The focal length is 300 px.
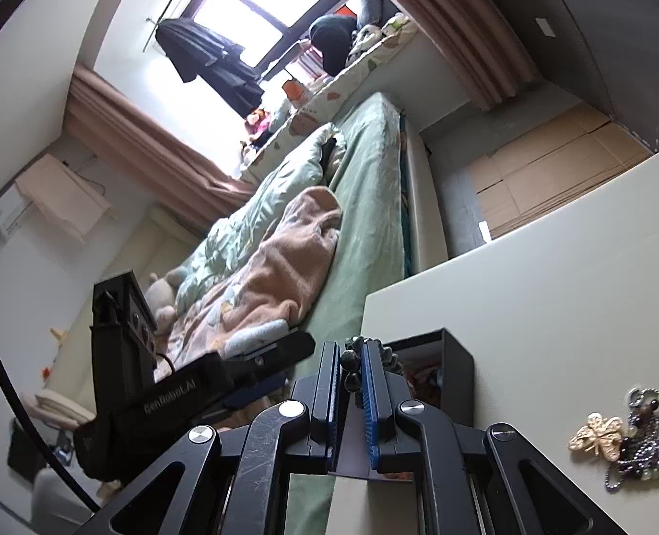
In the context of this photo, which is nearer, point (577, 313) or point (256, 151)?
point (577, 313)

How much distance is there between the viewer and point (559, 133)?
79.9cm

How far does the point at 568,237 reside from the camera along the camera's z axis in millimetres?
204

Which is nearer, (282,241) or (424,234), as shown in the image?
(282,241)

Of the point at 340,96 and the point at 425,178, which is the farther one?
the point at 340,96

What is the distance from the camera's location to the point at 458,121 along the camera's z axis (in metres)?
1.39

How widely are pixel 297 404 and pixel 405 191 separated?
0.85 m

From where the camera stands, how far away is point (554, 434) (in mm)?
132

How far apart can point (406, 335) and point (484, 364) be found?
0.10 meters

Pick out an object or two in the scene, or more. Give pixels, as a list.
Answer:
- dark bead bracelet (349, 362)

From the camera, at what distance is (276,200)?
864mm

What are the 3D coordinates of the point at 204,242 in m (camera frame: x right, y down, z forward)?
(-0.754, -0.151, 1.661)

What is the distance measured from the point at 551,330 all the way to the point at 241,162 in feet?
7.61

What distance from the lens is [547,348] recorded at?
0.573 feet

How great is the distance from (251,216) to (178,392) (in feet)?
3.13

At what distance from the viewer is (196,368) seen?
12.0 cm

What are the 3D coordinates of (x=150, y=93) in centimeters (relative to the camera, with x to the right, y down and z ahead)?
(-142.4, -136.3, 170.3)

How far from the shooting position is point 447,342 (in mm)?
194
